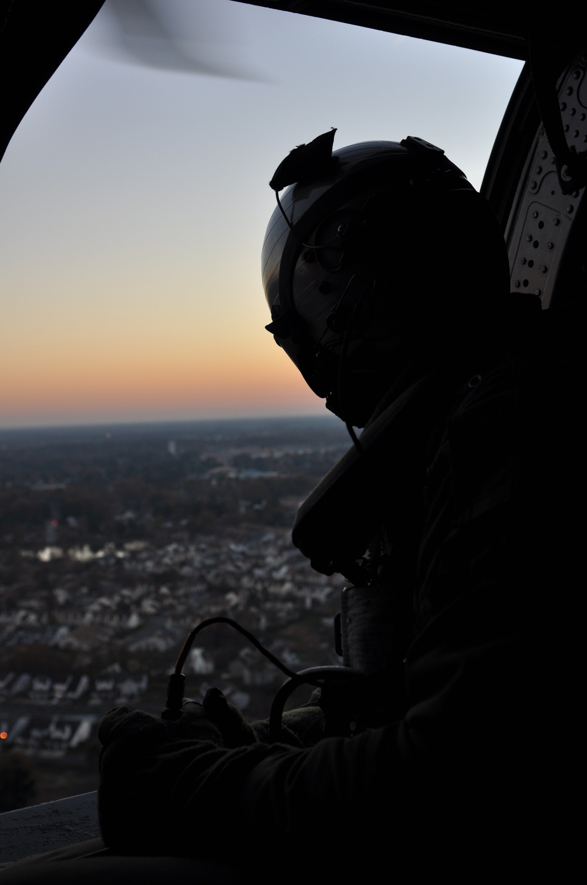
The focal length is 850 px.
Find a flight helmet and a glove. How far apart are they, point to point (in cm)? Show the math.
Flight helmet: at (365, 257), depth ≈ 92.2 cm
Glove: at (149, 774), depth ≈ 70.1 cm
Gap across the image ≈ 51.0 cm
Depth gap = 92.2 - 70.1 = 22.1 cm
Straight-line distance = √(gap across the image² + depth gap²) = √(51.0² + 22.1²) = 55.6 cm
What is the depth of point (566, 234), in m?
1.250
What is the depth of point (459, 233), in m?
0.915
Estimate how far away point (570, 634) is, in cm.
58.3
